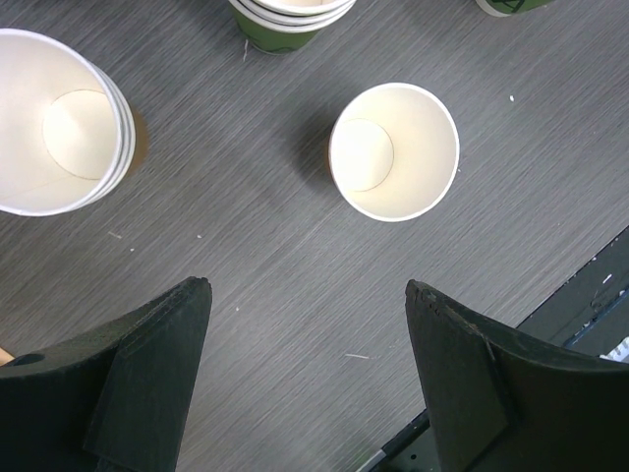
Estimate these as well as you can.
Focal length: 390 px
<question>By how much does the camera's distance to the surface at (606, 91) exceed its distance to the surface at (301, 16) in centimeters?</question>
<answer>17.8 cm.</answer>
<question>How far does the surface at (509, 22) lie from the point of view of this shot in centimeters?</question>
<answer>33.6 cm.</answer>
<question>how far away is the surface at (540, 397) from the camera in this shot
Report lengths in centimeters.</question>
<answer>6.2 cm.</answer>
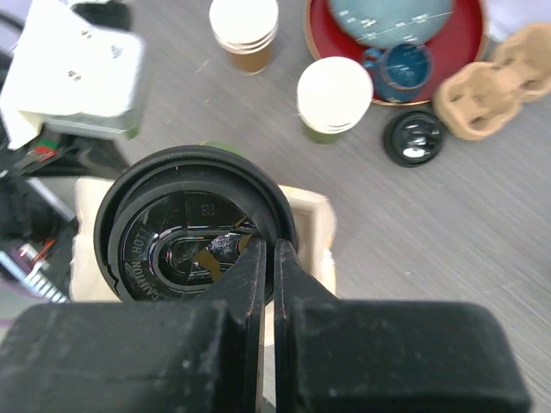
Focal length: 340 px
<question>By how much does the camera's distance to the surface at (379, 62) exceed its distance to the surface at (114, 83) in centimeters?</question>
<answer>37.2 cm.</answer>
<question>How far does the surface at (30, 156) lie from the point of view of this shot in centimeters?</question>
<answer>17.9 cm.</answer>
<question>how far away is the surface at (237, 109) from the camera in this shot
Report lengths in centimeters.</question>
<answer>56.4 cm.</answer>
